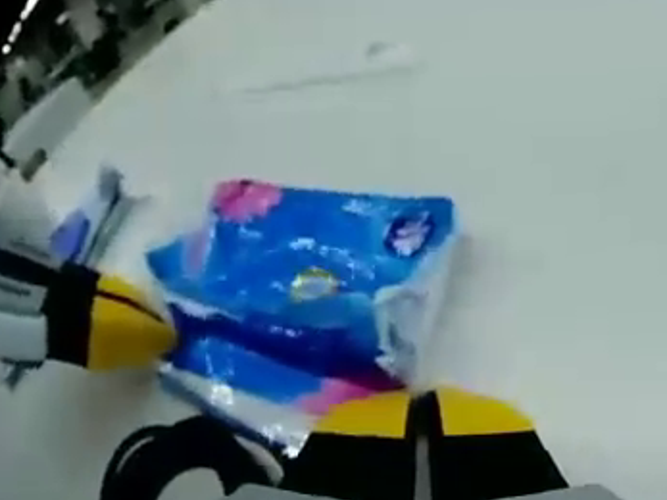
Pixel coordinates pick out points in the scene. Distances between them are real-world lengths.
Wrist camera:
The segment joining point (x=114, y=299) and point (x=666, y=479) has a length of 21.8 centimetres.
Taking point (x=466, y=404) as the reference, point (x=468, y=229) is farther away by 6.9 centimetres.
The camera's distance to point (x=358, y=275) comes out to 14.7 centimetres.
